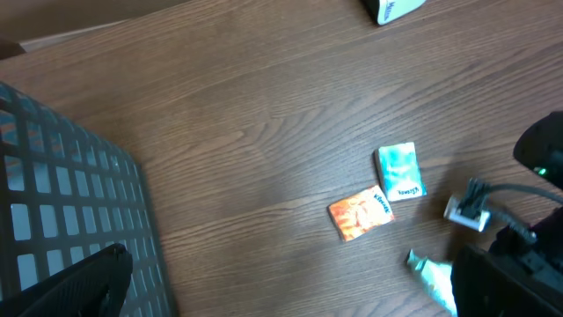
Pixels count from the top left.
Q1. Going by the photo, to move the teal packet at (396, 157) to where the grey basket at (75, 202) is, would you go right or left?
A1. Left

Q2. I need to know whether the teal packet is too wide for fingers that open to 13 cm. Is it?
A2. No

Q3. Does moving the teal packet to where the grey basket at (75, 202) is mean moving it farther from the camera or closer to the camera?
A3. Closer

